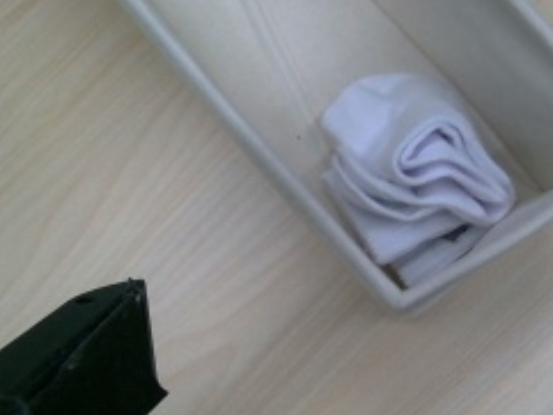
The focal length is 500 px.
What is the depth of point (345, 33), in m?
0.267
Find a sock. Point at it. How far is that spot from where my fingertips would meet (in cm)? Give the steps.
Where the fingertips would meet: pixel (391, 306), depth ≈ 11.4 cm
Sock: pixel (416, 170), depth ≈ 18.5 cm
Ahead = object depth − fingertip depth = 18.5 − 11.4 = 7.1 cm
Right of the fingertips ≈ 1.5 cm
Down from the fingertips ≈ -4.6 cm
Distance = √(ahead² + right² + down²) = √(7.1² + 1.5² + (-4.6)²) = 8.6 cm
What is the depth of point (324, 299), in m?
0.268
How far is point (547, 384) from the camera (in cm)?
25.4
